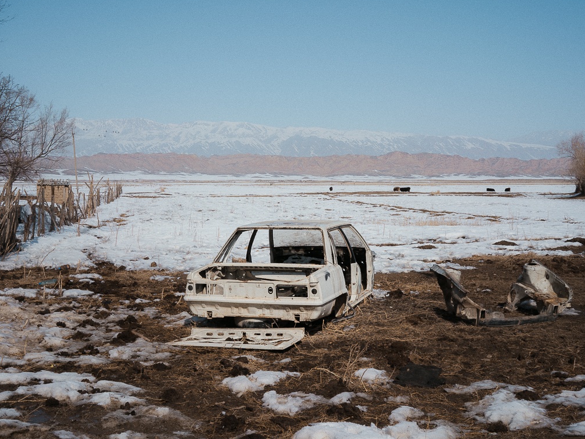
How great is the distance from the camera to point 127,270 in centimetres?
1198

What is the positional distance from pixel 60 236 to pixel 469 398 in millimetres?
14181

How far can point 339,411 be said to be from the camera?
441 centimetres

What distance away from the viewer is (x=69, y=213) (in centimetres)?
1958

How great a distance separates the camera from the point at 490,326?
23.3 ft

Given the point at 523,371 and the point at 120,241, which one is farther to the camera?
the point at 120,241

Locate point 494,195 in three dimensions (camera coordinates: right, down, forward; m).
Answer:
(19.92, -2.38, 53.52)

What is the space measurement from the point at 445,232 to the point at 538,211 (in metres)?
13.4

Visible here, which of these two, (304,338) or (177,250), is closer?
(304,338)

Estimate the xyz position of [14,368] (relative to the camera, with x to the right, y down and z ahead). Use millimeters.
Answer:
(-2759, 1479, 5498)

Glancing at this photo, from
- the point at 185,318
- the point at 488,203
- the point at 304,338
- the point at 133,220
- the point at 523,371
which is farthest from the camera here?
the point at 488,203

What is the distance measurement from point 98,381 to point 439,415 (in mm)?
3101

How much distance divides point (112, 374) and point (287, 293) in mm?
2103

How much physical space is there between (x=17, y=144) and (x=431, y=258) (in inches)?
1505

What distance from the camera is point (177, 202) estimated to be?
125 ft

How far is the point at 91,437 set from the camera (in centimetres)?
398

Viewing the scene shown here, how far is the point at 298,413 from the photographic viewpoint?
14.8ft

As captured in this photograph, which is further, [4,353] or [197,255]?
[197,255]

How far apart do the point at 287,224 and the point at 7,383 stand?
12.3ft

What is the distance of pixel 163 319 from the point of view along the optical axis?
26.2 feet

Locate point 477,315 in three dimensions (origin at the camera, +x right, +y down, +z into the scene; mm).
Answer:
(2392, 1241, 7038)

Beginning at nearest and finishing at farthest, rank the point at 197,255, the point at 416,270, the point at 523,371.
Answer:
the point at 523,371 → the point at 416,270 → the point at 197,255

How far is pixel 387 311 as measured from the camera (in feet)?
26.5
